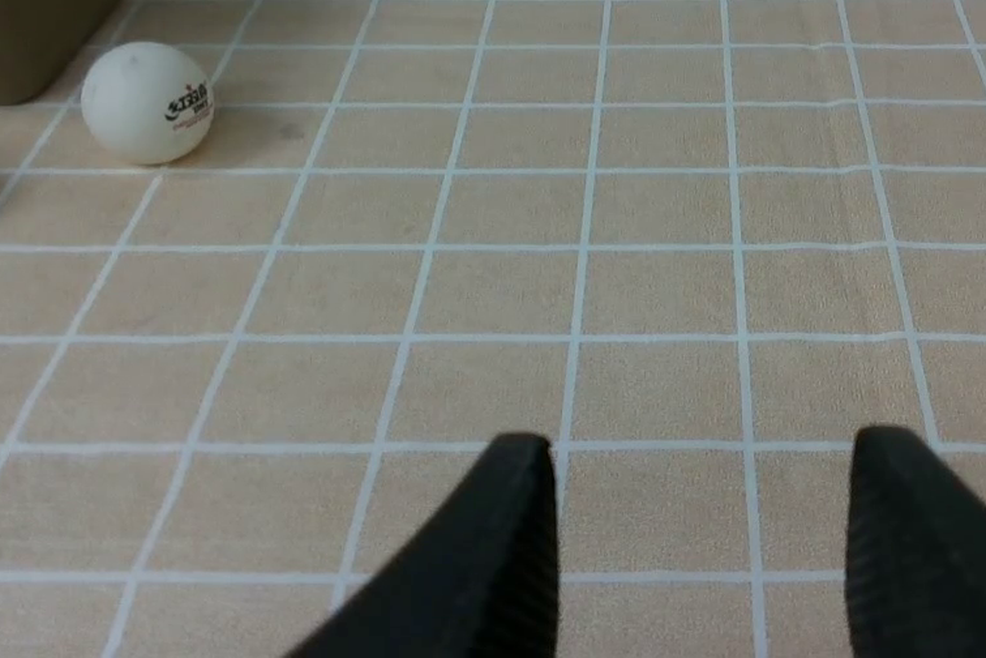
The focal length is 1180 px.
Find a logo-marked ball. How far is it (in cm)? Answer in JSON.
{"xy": [150, 101], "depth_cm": 37.1}
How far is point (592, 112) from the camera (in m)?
0.417
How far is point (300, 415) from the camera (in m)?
0.306
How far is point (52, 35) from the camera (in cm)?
42.3
